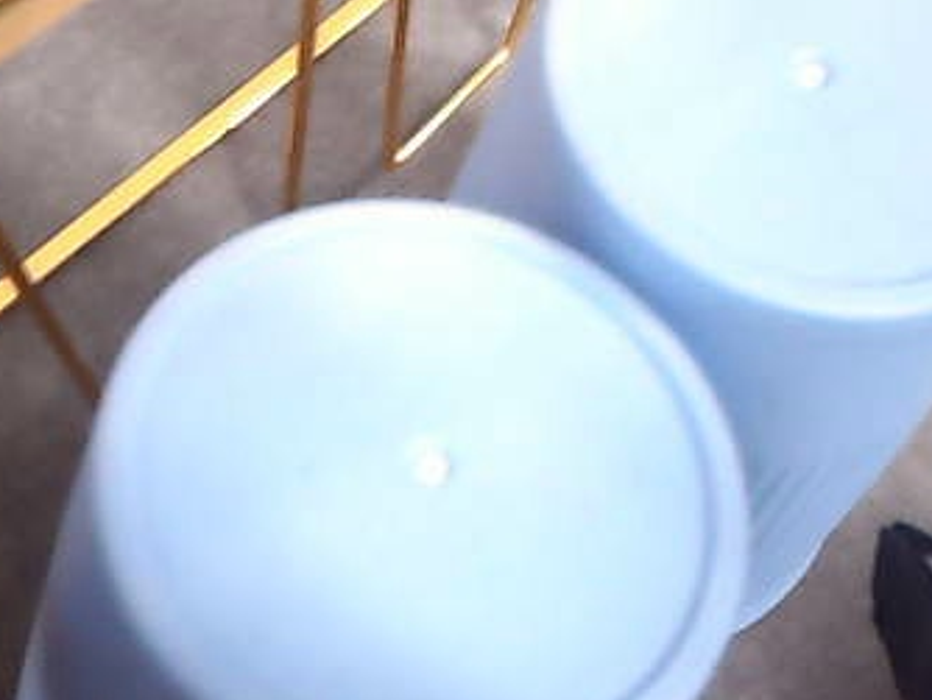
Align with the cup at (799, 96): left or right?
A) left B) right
B
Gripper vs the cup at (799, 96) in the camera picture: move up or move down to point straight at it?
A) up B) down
A
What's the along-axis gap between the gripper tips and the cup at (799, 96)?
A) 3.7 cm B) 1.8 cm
B
